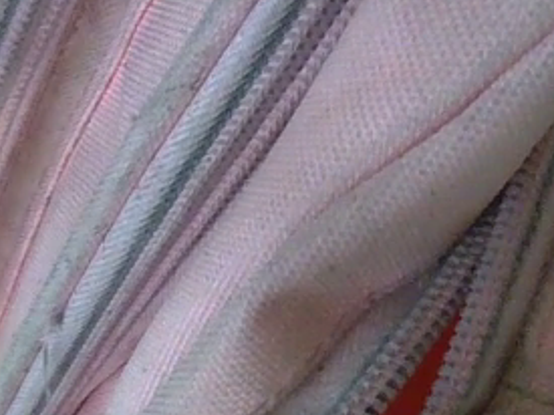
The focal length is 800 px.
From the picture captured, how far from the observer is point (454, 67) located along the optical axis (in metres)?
0.09

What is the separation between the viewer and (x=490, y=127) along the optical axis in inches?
3.40

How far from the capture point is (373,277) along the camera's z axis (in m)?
0.09

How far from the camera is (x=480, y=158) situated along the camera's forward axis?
87 millimetres
